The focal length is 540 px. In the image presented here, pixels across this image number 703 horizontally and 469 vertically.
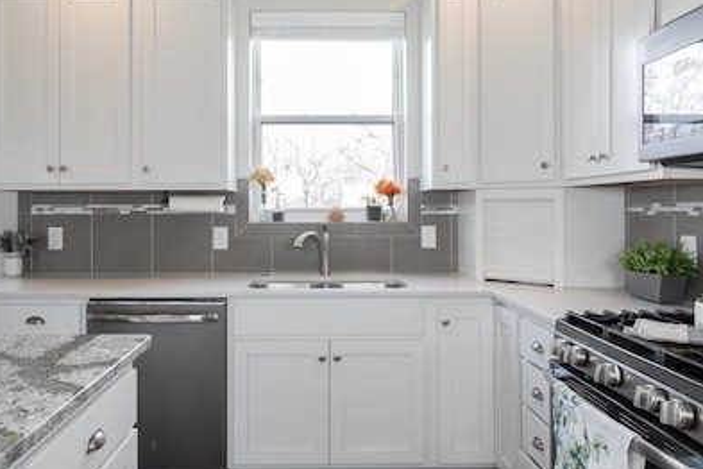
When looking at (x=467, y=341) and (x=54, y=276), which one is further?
(x=54, y=276)

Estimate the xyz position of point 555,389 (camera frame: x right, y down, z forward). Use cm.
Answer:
(63, 48, 173)

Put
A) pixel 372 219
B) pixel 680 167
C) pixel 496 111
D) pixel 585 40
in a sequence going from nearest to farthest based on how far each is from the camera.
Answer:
1. pixel 680 167
2. pixel 585 40
3. pixel 496 111
4. pixel 372 219

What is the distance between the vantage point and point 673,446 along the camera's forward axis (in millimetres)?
1210

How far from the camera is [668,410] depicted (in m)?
1.20

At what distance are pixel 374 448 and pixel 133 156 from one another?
182 cm

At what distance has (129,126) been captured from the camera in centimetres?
265

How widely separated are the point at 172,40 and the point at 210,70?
25 centimetres

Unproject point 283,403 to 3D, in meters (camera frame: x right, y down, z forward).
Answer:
(-0.31, 0.76, 2.46)

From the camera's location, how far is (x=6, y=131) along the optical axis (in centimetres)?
263

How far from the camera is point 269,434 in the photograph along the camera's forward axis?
2.47 meters

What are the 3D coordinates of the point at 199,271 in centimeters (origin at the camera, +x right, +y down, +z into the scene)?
(-86, 20, 303)

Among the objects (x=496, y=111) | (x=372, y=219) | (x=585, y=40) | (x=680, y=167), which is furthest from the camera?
(x=372, y=219)

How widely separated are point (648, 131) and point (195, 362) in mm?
1999

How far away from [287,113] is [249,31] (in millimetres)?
512

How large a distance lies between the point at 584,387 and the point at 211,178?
191 cm

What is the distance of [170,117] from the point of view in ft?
8.71

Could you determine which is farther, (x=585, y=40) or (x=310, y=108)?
(x=310, y=108)

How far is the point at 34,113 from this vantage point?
2633mm

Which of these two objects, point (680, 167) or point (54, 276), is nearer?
point (680, 167)

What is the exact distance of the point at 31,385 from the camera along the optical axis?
3.43ft

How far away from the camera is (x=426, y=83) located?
110 inches

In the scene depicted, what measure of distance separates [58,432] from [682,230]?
2.27 m
